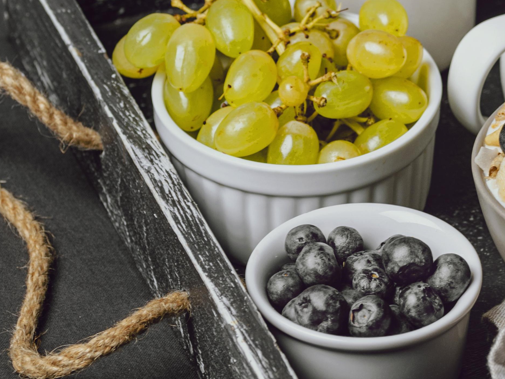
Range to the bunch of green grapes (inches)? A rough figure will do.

The estimated depth of the bunch of green grapes from the camera is 31 in.

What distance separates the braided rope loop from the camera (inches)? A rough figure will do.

The braided rope loop appears at a camera distance of 32 in.

